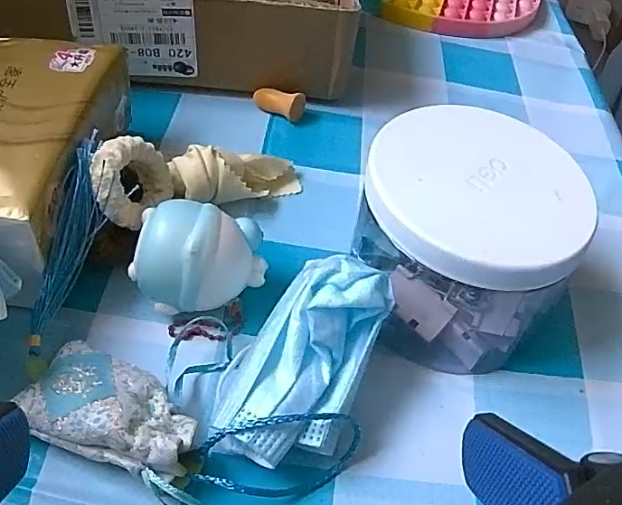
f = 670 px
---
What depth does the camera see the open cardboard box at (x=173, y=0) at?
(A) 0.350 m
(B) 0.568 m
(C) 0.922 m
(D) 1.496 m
(A) 0.350 m
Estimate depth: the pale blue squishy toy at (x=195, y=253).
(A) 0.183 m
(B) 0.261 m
(B) 0.261 m
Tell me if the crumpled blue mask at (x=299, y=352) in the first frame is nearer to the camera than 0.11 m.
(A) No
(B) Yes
(A) No
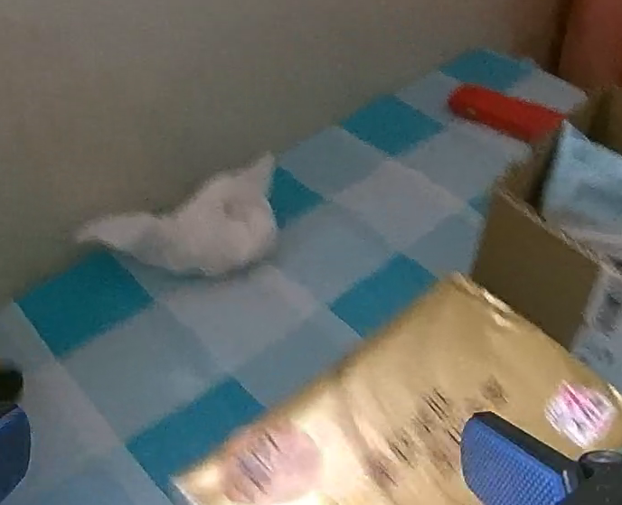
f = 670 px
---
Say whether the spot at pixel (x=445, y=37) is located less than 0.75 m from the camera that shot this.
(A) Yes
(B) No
(A) Yes
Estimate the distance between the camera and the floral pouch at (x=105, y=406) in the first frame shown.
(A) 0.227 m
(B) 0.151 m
(A) 0.227 m
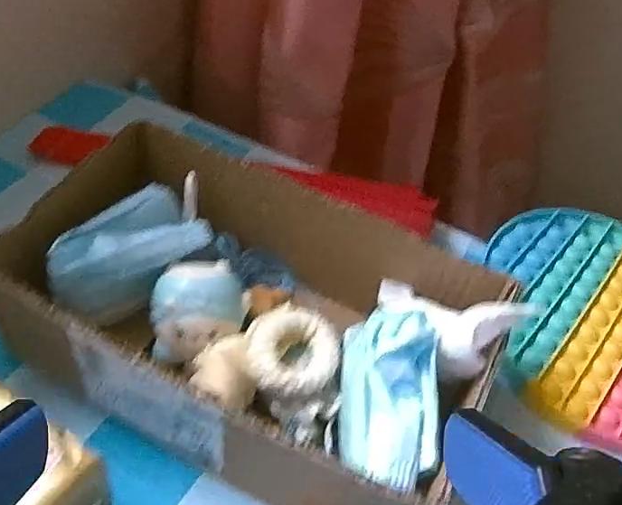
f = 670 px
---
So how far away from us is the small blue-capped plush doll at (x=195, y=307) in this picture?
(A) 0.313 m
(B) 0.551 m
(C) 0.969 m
(A) 0.313 m
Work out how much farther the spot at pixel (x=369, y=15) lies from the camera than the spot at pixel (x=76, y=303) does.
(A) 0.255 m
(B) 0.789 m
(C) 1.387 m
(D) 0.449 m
(A) 0.255 m
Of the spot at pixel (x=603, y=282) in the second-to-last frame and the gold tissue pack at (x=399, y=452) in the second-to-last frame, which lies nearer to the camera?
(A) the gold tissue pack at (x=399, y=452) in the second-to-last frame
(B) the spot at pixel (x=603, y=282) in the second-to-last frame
(A) the gold tissue pack at (x=399, y=452) in the second-to-last frame
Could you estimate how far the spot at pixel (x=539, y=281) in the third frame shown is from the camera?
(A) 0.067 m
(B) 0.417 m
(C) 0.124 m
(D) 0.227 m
(B) 0.417 m
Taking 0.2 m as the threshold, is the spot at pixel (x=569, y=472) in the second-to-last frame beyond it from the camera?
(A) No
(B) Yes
(A) No
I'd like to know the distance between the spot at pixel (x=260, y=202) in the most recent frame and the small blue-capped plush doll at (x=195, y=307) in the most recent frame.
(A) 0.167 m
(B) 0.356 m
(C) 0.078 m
(C) 0.078 m
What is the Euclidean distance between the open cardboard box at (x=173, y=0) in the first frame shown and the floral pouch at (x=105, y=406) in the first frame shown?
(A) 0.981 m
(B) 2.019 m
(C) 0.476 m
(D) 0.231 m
(D) 0.231 m
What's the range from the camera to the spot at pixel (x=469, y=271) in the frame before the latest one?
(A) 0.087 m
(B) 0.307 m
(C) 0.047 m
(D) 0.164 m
(B) 0.307 m
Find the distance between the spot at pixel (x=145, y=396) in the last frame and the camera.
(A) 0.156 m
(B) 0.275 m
(B) 0.275 m
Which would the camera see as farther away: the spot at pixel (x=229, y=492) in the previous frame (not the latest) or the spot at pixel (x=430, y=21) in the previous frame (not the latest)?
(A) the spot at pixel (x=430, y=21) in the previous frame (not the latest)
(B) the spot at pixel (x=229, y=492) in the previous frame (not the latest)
(A) the spot at pixel (x=430, y=21) in the previous frame (not the latest)
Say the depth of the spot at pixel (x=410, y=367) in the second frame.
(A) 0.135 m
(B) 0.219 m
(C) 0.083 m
(B) 0.219 m
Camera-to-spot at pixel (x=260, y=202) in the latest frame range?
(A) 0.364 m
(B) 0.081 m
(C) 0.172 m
(A) 0.364 m
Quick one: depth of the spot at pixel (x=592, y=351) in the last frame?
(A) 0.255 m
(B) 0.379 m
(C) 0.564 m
(B) 0.379 m
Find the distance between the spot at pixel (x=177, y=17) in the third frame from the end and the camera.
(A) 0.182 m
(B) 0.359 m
(B) 0.359 m
